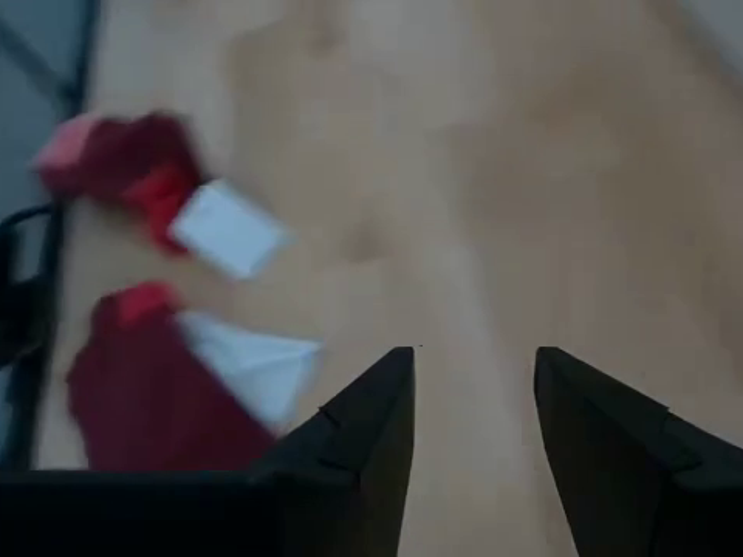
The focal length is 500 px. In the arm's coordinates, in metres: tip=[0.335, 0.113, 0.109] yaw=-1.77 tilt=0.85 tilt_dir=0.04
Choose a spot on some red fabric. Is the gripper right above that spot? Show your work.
Red fabric: at (163, 420)
Spot straight below the gripper: (527, 444)
Offset right in the image ≈ -0.156 m
Offset up in the image ≈ 0.010 m
Image right, in the arm's axes = (cos(yaw), sin(yaw)) = (cos(-1.77), sin(-1.77)) = (-0.198, -0.980)
Image up, in the arm's axes = (-sin(yaw), cos(yaw)) = (0.980, -0.198)
Move = offset right × image right + offset up × image up = -0.156 × (-0.198, -0.980) + 0.010 × (0.980, -0.198) = (0.041, 0.151) m
Goal = tip + move = (0.335, 0.113) + (0.041, 0.151) = (0.376, 0.264) m
Length of the move = √(0.041² + 0.151²) = 0.156 m
Lined up (within 0.02 m)? 0.156 ≥ 0.02, so no
